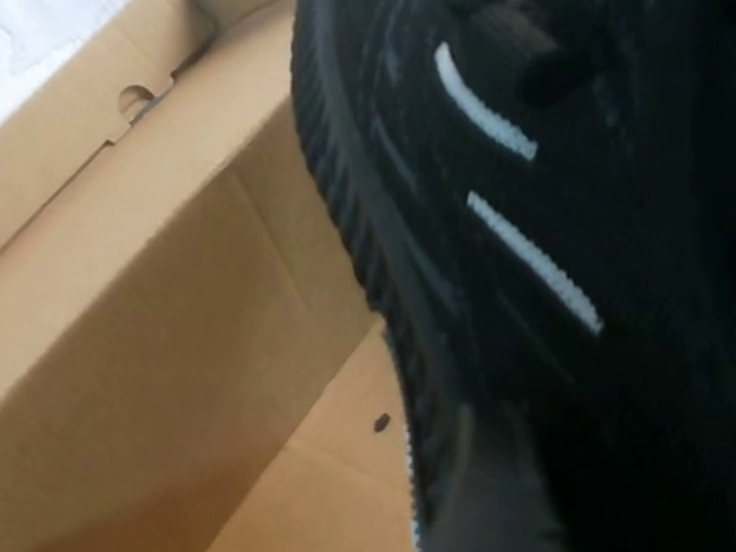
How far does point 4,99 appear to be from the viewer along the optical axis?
0.48 meters

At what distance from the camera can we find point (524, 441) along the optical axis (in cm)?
9.9

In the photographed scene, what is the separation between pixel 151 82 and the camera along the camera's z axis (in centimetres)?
48.0

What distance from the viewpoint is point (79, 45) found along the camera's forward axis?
1.657 ft
